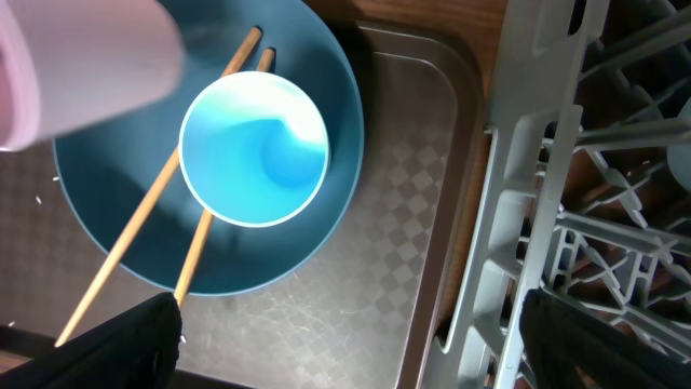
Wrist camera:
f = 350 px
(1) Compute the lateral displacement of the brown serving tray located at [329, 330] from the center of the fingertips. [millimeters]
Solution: The left-right offset of the brown serving tray located at [329, 330] with respect to the end effector is 10 mm left.
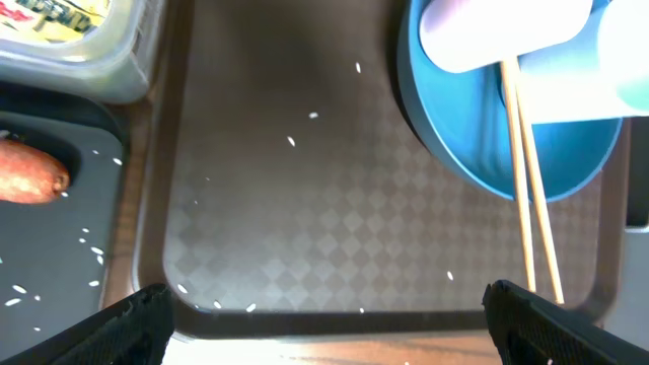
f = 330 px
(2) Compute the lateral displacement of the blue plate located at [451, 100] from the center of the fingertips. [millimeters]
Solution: The left-right offset of the blue plate located at [451, 100] with respect to the end effector is 101 mm right.
